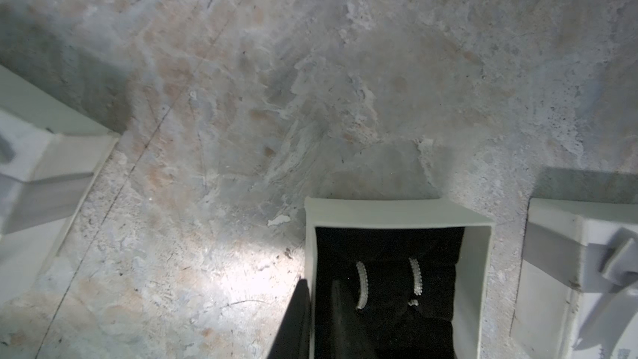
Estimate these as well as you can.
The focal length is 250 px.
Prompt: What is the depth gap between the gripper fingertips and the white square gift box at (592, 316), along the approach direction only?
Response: 10 millimetres

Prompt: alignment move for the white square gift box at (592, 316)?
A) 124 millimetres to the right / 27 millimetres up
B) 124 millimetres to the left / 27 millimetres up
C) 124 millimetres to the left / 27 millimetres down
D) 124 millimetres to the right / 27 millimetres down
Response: D

